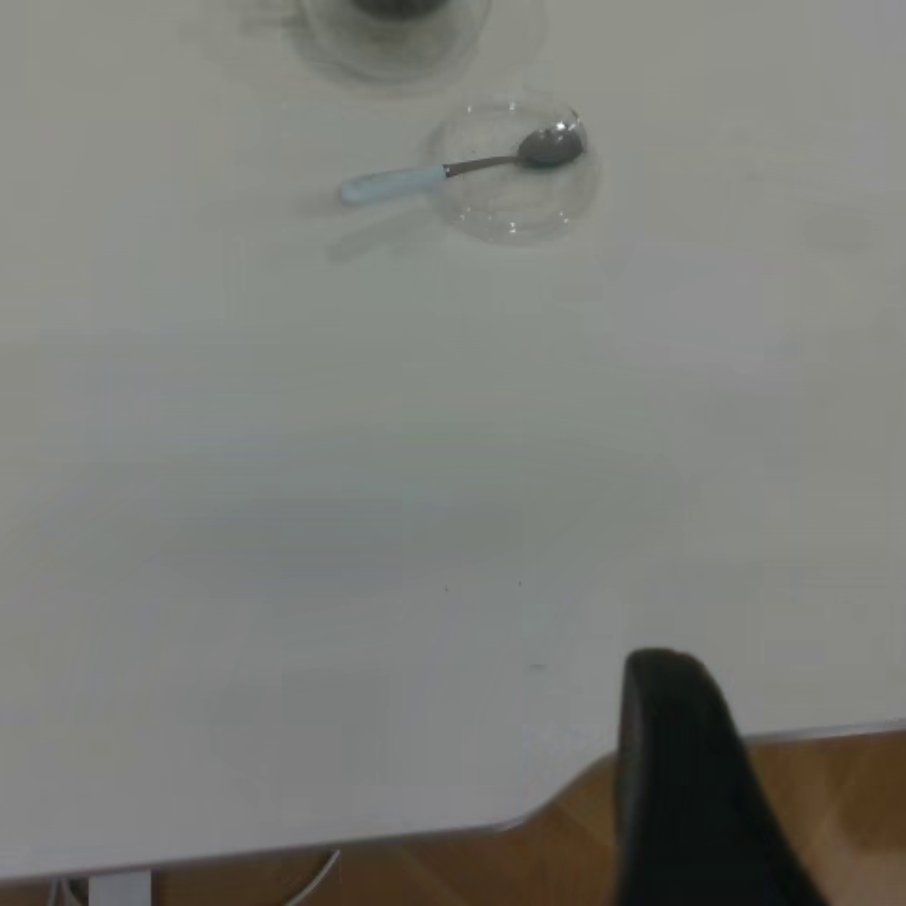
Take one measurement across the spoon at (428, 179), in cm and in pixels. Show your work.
True span ≈ 12.5 cm
Opposite edges: (344, 203), (579, 139)
Span in pixels = sqrt((579 - 344)^2 + (203 - 139)^2) = 244 px
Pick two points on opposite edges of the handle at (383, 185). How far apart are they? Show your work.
True span ≈ 5.3 cm
Opposite edges: (340, 196), (443, 171)
Span in pixels = sqrt((443 - 340)^2 + (196 - 171)^2) = 106 px
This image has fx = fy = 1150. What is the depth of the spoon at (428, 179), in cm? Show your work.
Distance from the camera = focal length * true span / span in pixels = 1150 * 12.5 / 244 = 58.9 cm
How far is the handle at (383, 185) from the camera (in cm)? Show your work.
Distance from the camera = focal length * true span / span in pixels = 1150 * 5.3 / 106 = 57.5 cm
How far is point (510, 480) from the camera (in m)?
0.513
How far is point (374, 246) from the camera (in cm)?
56.0
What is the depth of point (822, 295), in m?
0.561
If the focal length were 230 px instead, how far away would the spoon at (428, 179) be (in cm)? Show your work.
Distance from the camera = focal length * true span / span in pixels = 230 * 12.5 / 244 = 11.8 cm
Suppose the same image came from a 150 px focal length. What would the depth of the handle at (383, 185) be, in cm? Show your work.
Distance from the camera = focal length * true span / span in pixels = 150 * 5.3 / 106 = 7.5 cm
